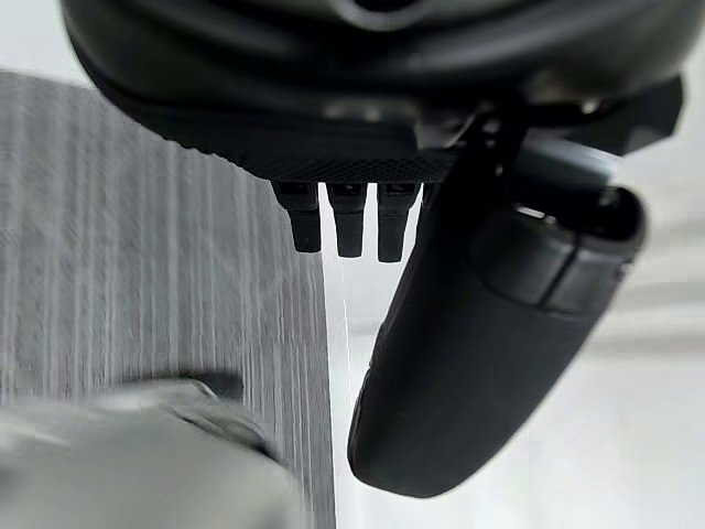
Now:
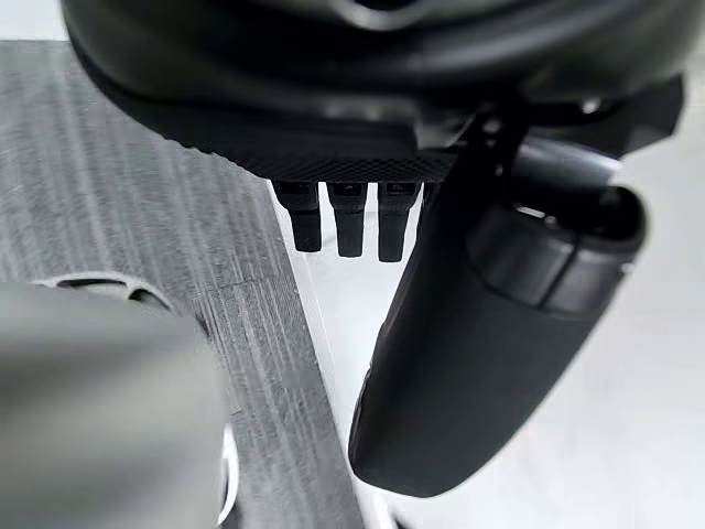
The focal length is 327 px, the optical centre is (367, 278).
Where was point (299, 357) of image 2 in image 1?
[315, 423]
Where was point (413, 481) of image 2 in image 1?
on the gripper
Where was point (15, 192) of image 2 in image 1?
[113, 231]
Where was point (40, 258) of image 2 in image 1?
[117, 292]
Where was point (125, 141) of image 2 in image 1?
[215, 205]
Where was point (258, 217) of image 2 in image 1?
[307, 286]
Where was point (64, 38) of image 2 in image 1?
hidden
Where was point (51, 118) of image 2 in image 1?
[160, 175]
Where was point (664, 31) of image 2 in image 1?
on the gripper
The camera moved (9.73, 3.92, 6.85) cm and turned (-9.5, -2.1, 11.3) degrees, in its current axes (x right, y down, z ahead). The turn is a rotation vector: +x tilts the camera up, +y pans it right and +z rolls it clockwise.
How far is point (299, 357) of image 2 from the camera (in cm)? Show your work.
Same point in image 1: (315, 423)
Lens distortion: small
Corrected for the turn = (315, 423) rotated by (9.5, 2.1, -11.3) degrees = (352, 368)
Shift in x = 352 - 299 = 53 px
Pixels from centre = 352 - 367 = -15 px
Depth = (focal length * move right - pixels from centre * move ahead) / shift = (327 * 9.73 - (-15) * 6.85) / 53 = (3181.71 - (-102.75)) / 53 = 3284.46 / 53 = 62.0 cm
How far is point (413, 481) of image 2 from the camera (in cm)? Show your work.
Same point in image 1: it moves with the camera, so can't triangulate
Depth by eye ≈ 7.2 cm
